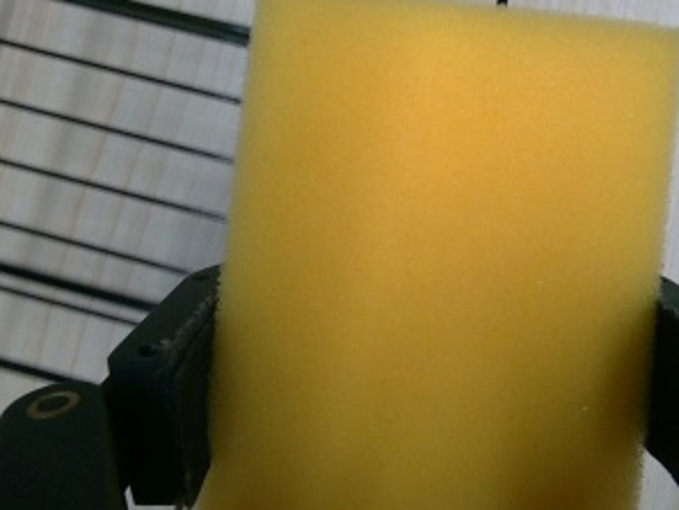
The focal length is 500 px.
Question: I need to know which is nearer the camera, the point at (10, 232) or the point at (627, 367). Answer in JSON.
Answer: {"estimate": "point at (627, 367)"}

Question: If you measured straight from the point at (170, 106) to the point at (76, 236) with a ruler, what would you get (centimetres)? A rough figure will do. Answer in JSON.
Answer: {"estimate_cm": 6}

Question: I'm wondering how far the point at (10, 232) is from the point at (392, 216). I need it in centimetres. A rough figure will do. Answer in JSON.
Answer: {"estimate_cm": 18}

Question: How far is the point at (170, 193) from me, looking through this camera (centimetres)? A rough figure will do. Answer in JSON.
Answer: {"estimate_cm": 18}

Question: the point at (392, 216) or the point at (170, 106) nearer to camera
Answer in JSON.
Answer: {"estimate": "point at (392, 216)"}

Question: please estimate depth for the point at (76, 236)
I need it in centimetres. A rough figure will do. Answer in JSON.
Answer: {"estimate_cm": 19}

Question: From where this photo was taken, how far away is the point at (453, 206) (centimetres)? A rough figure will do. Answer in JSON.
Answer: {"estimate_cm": 7}

